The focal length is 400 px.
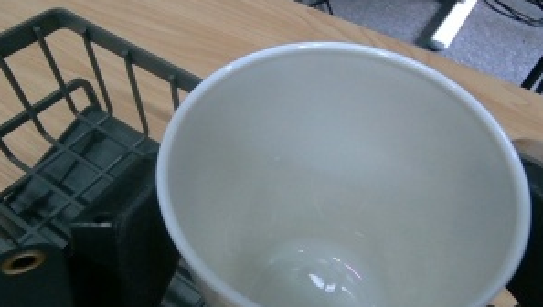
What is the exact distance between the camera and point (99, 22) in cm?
36.3

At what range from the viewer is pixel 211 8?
1.279 ft

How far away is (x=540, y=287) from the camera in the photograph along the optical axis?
7.3 cm

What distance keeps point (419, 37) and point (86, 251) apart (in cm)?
155.3

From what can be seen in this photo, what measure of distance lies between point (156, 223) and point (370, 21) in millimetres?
1559

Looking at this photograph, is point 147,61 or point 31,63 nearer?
point 147,61

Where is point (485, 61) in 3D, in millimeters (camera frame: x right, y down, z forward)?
(751, -324, 1358)

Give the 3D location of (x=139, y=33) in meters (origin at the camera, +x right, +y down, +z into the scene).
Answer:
(-0.116, -0.106, 0.356)

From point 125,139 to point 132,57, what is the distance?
0.184 ft

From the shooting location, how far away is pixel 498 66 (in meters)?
1.34

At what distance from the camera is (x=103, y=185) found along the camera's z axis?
214mm

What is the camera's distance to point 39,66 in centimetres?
32.0

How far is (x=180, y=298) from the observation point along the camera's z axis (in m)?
0.19

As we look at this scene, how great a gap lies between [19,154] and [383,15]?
149.5 centimetres

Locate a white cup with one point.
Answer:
(340,211)

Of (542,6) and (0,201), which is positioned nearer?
(0,201)

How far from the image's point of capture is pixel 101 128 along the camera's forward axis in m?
0.22

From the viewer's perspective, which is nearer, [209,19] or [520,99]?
[520,99]
